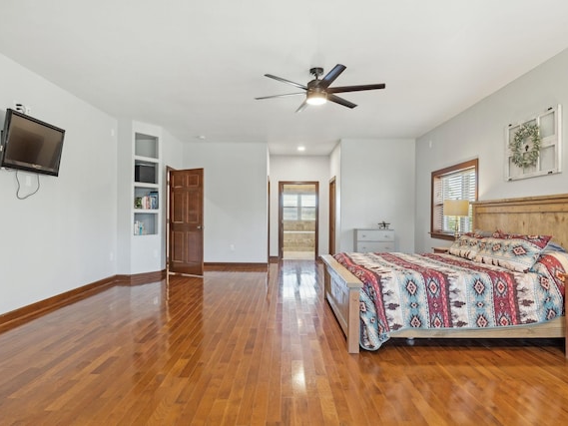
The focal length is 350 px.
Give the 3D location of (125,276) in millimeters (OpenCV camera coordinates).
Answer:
(-2581, 1040, 5621)

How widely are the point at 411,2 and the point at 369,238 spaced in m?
4.46

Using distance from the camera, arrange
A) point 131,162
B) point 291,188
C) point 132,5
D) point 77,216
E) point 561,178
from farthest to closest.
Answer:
point 291,188 > point 131,162 > point 77,216 > point 561,178 > point 132,5

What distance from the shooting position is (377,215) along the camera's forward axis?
6823 mm

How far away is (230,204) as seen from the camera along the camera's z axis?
24.1 feet

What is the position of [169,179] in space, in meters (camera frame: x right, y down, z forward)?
(-2.18, -0.64, 6.56)

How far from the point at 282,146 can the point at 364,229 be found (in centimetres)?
259

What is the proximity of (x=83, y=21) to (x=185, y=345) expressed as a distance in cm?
279

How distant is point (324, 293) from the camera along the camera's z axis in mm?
4645

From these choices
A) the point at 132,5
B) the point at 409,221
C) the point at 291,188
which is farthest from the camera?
the point at 291,188

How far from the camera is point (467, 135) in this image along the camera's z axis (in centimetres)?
500

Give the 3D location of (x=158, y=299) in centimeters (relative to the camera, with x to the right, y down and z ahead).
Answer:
(-167, 115, 458)

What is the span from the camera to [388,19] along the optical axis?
8.93ft

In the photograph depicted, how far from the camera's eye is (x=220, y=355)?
2763 millimetres

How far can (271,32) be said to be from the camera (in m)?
2.91

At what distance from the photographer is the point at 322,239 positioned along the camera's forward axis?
8.64 m

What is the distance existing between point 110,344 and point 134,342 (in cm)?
19

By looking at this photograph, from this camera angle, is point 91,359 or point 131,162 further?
point 131,162

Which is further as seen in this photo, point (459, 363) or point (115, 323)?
point (115, 323)

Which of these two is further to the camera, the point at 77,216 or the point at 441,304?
the point at 77,216

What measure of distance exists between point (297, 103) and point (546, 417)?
13.3 feet

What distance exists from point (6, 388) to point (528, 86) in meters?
5.31

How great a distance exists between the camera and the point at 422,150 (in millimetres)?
6539
